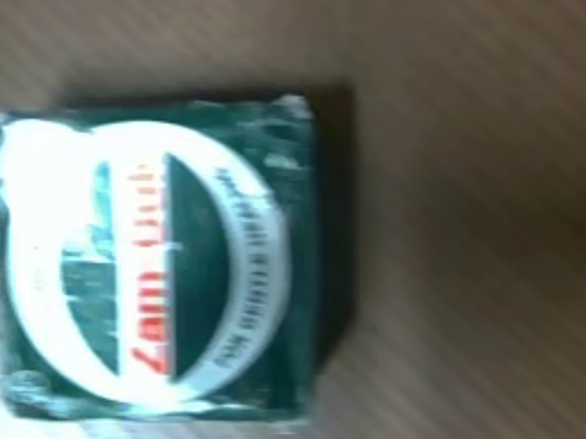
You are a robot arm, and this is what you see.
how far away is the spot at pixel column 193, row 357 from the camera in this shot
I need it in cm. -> The spot at pixel column 193, row 357 sits 14 centimetres from the camera.
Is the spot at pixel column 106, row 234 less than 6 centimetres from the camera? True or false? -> false
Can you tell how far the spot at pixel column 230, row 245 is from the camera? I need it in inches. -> The range from the camera to the spot at pixel column 230, row 245 is 6 inches.
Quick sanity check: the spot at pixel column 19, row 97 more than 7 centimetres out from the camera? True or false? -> true
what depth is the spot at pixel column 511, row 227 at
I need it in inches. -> The distance from the camera to the spot at pixel column 511, row 227 is 6 inches.
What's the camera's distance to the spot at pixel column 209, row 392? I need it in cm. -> The spot at pixel column 209, row 392 is at a depth of 14 centimetres.
